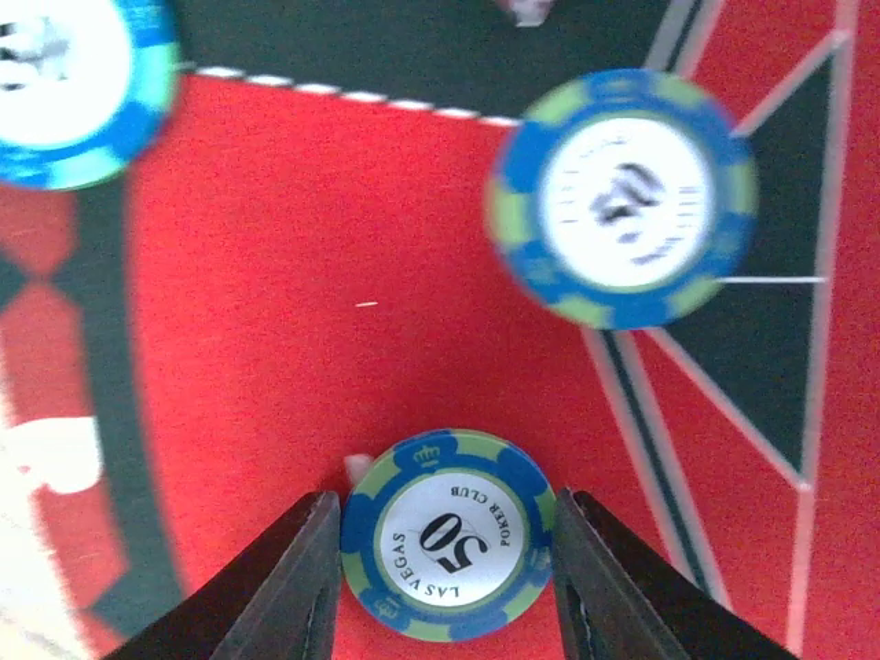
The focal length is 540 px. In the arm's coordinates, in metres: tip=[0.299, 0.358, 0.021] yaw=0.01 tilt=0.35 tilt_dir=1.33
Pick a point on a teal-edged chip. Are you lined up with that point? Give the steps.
Teal-edged chip: pixel (447, 521)
Going straight down, the gripper lands at: (446, 523)
Offset right in the picture ~ 0.000 m
Offset up in the picture ~ 0.001 m
Picture right, in the arm's axes = (cos(yaw), sin(yaw)) = (cos(0.01), sin(0.01)) = (1.000, 0.010)
Picture up, in the arm's axes = (-sin(yaw), cos(yaw)) = (-0.010, 1.000)
Move = offset right * picture right + offset up * picture up = 0.000 * (1.000, 0.010) + 0.001 * (-0.010, 1.000) = (0.000, 0.001) m
New position = tip + move = (0.299, 0.358) + (0.000, 0.001) = (0.299, 0.359) m
Distance to move = sqrt(0.000**2 + 0.001**2) = 0.001 m
Lined up (within 0.02 m)? 0.001 < 0.02, so yes
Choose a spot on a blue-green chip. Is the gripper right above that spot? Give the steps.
Blue-green chip: pixel (624, 179)
Going straight down, the gripper lands at: (446, 523)
Offset right in the picture ~ 0.027 m
Offset up in the picture ~ 0.059 m
Picture right, in the arm's axes = (cos(yaw), sin(yaw)) = (cos(0.01), sin(0.01)) = (1.000, 0.010)
Picture up, in the arm's axes = (-sin(yaw), cos(yaw)) = (-0.010, 1.000)
Move = offset right * picture right + offset up * picture up = 0.027 * (1.000, 0.010) + 0.059 * (-0.010, 1.000) = (0.026, 0.059) m
New position = tip + move = (0.299, 0.358) + (0.026, 0.059) = (0.325, 0.417) m
Distance to move = sqrt(0.026**2 + 0.059**2) = 0.064 m
Lined up (within 0.02 m)? 0.064 >= 0.02, so no
